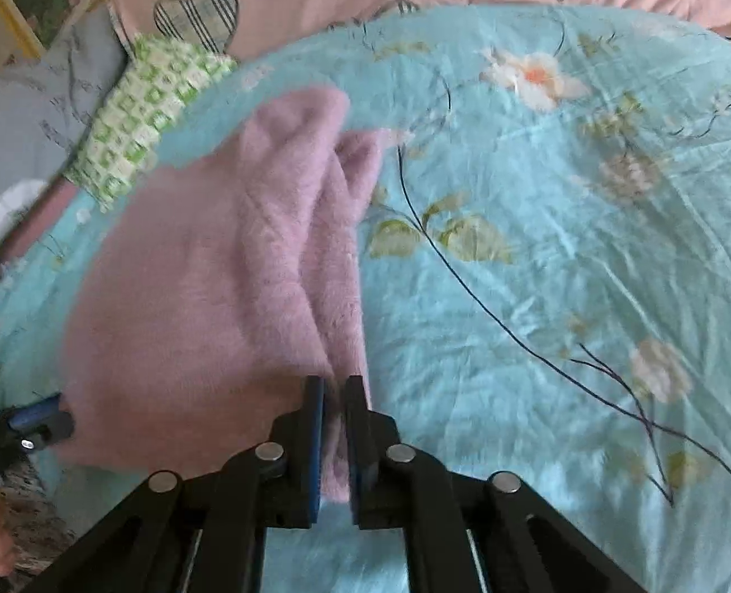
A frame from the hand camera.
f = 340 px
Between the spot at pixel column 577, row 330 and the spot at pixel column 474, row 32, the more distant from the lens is the spot at pixel column 474, row 32.
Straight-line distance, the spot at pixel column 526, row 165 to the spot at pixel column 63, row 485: 453 millimeters.
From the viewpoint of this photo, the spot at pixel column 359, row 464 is 75 millimeters away.
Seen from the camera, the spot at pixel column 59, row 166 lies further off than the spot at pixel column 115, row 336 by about 249 millimeters.
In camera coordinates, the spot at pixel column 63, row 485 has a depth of 175 millimeters.
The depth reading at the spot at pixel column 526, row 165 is 218 millimeters.
